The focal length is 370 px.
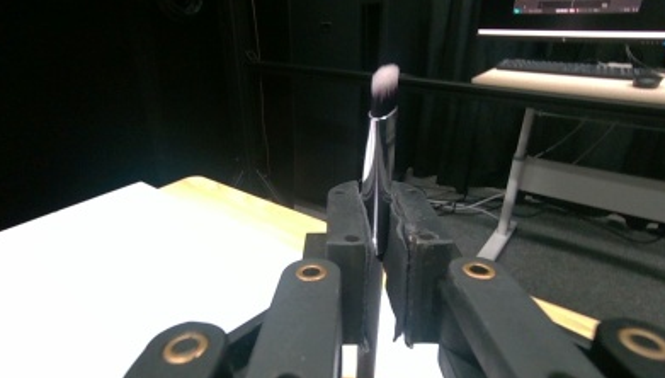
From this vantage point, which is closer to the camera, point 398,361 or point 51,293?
point 398,361

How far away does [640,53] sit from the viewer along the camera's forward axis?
1.398m

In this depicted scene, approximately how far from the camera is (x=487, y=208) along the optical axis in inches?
75.48

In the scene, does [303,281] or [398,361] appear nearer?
[303,281]

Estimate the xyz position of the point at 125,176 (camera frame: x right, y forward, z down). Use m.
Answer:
(-0.689, 1.238, -0.042)

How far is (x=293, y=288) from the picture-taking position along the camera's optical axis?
6.5 cm

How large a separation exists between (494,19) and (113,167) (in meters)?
1.431

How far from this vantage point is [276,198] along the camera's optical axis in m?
1.642

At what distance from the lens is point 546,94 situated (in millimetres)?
886

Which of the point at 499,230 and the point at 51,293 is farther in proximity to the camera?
the point at 499,230

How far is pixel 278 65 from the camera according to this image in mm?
1321

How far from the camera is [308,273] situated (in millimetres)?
71

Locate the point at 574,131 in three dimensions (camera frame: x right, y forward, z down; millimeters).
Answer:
(1109, 1664, -261)

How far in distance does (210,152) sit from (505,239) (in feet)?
4.287

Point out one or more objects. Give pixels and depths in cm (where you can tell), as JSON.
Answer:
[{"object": "keyboard", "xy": [575, 68], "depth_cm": 120.3}, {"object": "thin makeup brush", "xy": [376, 145]}]

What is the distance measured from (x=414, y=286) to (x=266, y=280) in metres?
0.341

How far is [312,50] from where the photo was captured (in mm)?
1408

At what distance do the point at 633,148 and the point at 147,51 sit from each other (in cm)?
198.9
